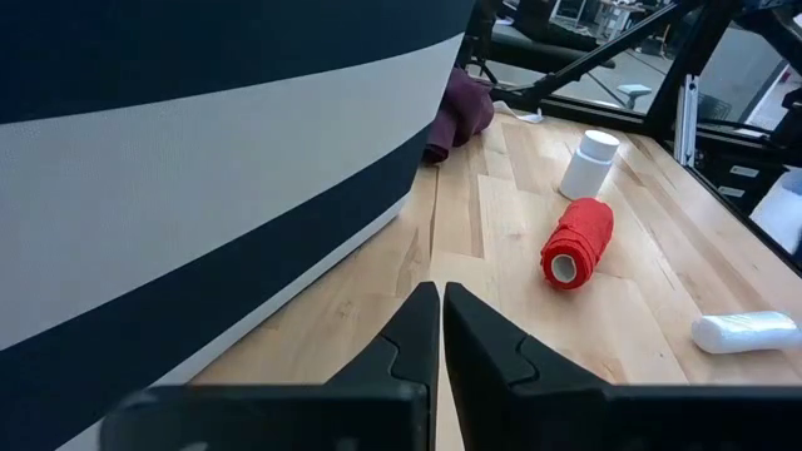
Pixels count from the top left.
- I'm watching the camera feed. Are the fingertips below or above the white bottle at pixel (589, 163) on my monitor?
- Below.
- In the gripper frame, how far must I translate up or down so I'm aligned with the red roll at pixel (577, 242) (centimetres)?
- Down: 5.8 centimetres.
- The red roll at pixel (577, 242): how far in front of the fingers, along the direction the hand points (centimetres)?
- Roughly 18.7 centimetres.
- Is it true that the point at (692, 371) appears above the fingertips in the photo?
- No.
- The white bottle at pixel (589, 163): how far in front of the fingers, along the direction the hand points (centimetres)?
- Roughly 33.6 centimetres.
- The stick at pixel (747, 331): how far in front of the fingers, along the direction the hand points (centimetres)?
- Roughly 14.8 centimetres.
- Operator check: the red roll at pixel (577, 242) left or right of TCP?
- Right.
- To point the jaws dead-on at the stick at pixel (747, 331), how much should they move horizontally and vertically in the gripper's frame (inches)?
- Right: 9.2 inches, down: 4.4 inches.
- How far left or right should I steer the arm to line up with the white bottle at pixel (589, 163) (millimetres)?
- Right: 187 millimetres.
